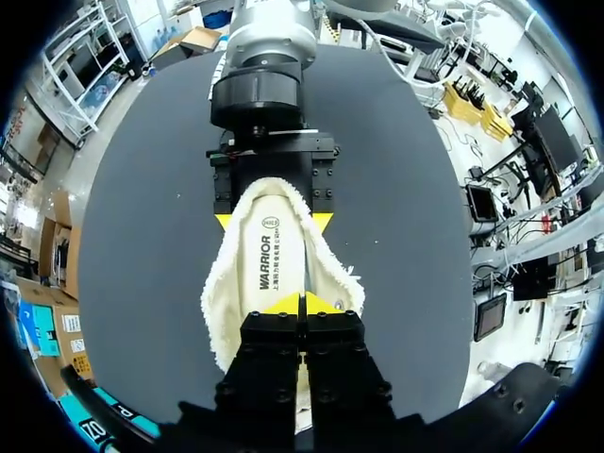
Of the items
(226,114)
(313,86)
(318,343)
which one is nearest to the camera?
(318,343)

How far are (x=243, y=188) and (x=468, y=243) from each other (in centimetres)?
32.9

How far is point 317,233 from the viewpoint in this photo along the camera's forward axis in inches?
6.25

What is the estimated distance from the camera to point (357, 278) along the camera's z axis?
0.205 meters

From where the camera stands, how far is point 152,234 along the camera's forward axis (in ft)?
0.683

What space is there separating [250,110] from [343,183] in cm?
15.4

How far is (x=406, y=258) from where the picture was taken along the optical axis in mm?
213

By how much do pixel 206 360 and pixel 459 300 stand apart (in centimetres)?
33.4

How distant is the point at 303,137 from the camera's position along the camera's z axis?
16.8cm

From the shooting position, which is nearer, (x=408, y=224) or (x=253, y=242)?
(x=253, y=242)

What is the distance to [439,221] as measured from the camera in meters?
0.230

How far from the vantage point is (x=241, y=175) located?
23.5 centimetres

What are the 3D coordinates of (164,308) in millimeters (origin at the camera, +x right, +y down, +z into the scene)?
(-170, 106, 183)

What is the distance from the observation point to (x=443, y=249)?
21.8 cm

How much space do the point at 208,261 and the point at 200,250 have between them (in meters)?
0.017

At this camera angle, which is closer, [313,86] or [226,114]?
[226,114]

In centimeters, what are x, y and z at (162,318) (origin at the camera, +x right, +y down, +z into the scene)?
(-17.4, 12.0, 17.8)

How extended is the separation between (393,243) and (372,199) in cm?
5.9

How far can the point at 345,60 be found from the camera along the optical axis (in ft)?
1.105

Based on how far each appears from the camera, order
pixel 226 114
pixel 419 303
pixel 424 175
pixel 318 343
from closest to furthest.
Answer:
pixel 318 343 → pixel 226 114 → pixel 419 303 → pixel 424 175

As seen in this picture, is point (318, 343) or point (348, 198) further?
point (348, 198)

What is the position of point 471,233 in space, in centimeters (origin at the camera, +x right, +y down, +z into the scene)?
(84.7, 6.3, 74.4)

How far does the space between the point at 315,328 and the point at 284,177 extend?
19.0 cm
